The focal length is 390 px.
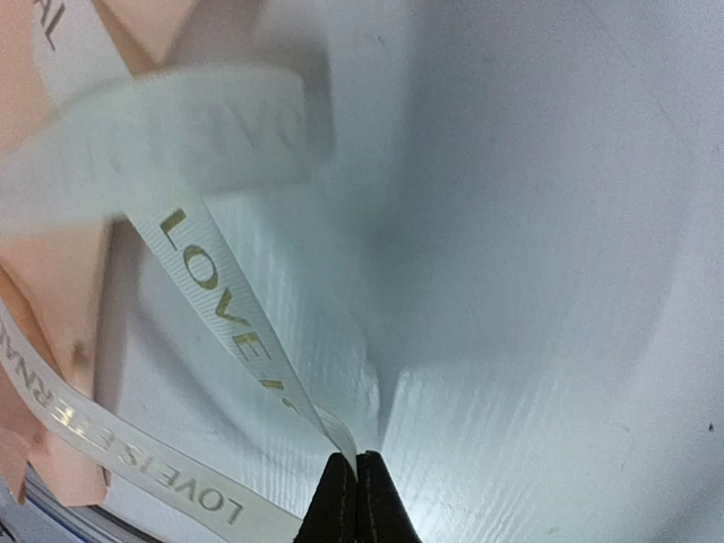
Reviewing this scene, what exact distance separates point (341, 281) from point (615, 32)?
101mm

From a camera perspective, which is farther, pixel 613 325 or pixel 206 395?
pixel 206 395

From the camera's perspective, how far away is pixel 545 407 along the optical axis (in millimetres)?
108

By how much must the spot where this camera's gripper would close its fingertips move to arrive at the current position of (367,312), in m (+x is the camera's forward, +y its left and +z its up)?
(0.016, -0.002, 0.040)

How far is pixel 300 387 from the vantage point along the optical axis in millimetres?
126

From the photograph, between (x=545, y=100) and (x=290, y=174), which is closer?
(x=545, y=100)

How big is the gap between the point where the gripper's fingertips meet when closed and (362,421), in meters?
0.031

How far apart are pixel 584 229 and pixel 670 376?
0.205 feet

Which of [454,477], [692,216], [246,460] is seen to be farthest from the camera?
[246,460]

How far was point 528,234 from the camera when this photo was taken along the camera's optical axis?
93 mm

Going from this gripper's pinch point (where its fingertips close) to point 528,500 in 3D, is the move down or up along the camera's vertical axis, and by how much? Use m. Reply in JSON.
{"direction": "down", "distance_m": 0.038}

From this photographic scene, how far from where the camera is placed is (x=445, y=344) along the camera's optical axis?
0.108 metres

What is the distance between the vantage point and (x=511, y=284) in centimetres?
9.8

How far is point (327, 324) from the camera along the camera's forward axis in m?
0.115

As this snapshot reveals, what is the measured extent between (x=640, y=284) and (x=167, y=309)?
15.2cm

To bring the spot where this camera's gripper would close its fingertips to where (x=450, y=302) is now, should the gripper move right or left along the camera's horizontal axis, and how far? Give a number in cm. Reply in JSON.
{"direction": "right", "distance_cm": 2.4}

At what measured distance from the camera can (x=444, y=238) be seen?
0.323 feet

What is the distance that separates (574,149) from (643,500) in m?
0.147

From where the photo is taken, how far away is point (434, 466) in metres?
0.125

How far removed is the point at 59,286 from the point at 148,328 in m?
0.048

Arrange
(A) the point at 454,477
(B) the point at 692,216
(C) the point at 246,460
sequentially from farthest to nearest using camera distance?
1. (C) the point at 246,460
2. (A) the point at 454,477
3. (B) the point at 692,216

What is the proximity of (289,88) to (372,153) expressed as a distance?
0.028m

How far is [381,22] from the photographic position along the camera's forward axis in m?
0.083

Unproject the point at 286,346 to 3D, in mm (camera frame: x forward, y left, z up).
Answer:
(121, 21, -24)

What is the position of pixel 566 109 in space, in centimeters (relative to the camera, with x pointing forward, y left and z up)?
(8.0, -5.2, 4.0)

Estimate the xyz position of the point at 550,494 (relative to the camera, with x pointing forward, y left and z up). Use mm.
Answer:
(120, -76, -86)
